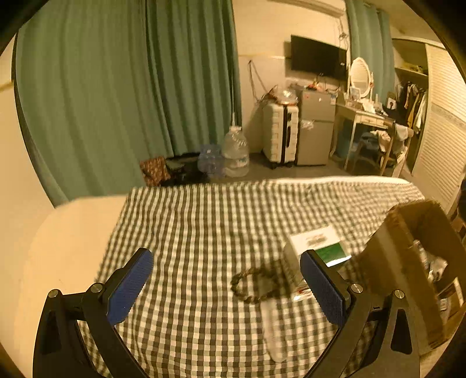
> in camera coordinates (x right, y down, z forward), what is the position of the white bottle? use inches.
(3.3, -15.9, 56.9)
